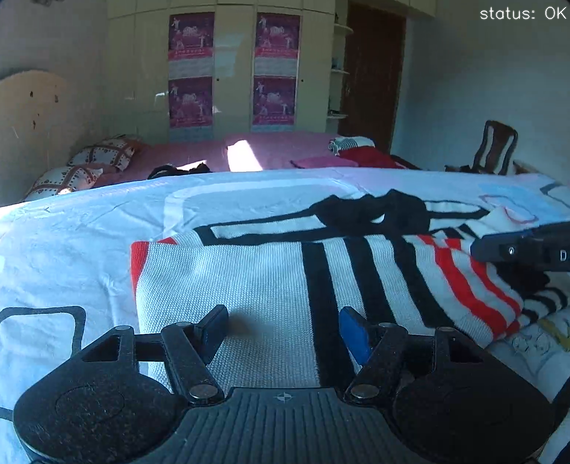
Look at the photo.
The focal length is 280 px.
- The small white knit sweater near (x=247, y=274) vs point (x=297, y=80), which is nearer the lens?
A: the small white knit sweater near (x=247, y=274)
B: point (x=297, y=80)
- A
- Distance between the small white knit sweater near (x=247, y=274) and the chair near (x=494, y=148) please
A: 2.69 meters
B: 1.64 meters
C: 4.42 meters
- A
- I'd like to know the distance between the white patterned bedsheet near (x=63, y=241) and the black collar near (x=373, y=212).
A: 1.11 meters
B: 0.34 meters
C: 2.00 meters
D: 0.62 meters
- B
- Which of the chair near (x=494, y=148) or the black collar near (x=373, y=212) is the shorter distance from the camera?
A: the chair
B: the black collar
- B
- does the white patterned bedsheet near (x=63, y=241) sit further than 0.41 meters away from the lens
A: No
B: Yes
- A
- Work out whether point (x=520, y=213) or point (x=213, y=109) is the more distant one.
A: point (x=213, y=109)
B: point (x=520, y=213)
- A
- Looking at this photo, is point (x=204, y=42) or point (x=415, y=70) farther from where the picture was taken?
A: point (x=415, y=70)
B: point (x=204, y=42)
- A
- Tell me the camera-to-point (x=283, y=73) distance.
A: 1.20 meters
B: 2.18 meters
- B
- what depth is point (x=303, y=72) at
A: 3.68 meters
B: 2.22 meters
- B
